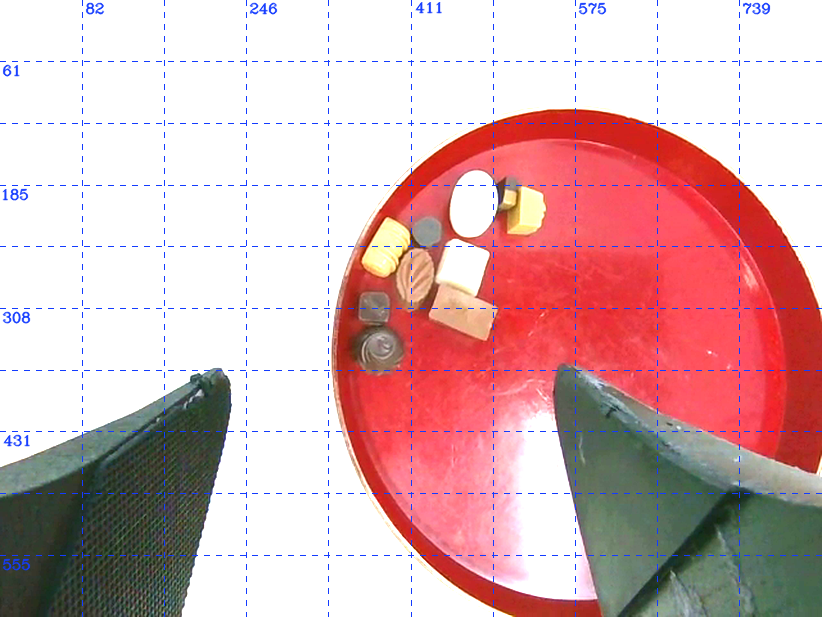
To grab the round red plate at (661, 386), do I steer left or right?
right
